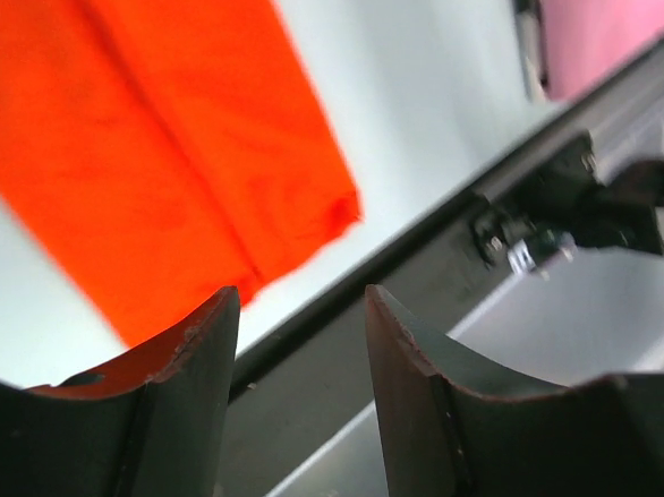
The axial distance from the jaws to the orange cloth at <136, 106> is 17.4cm.
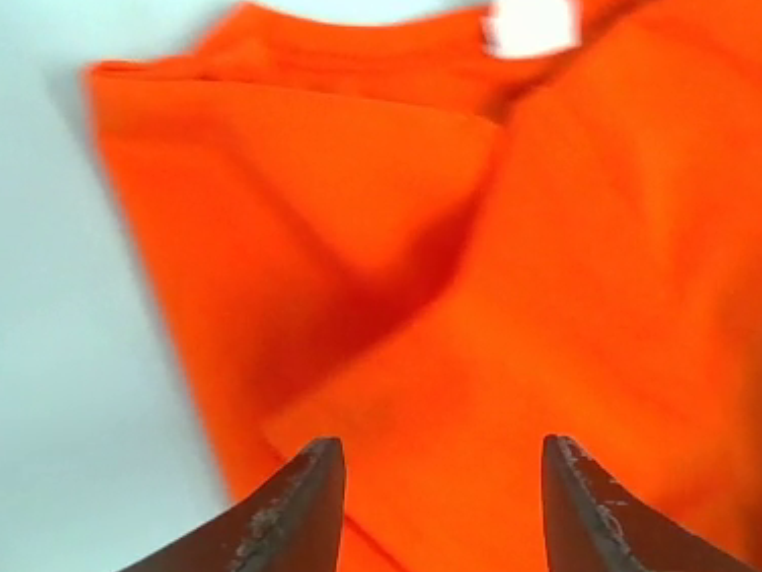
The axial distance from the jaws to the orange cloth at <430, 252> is 6.7cm.
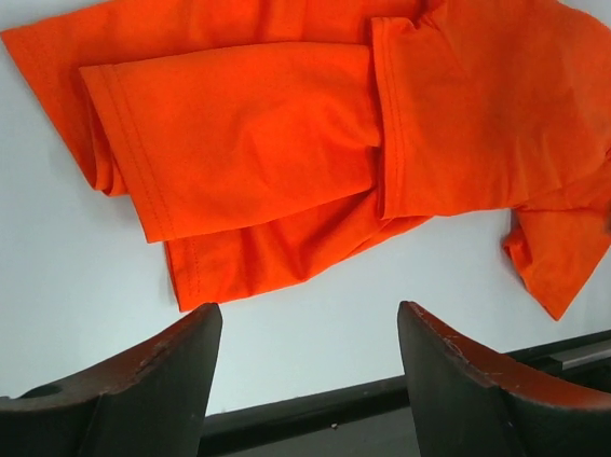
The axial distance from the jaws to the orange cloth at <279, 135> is 16.4cm.
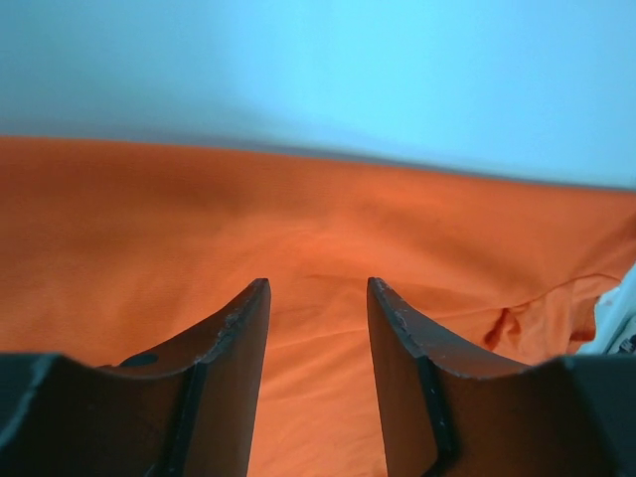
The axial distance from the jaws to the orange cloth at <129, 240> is 1.2cm.
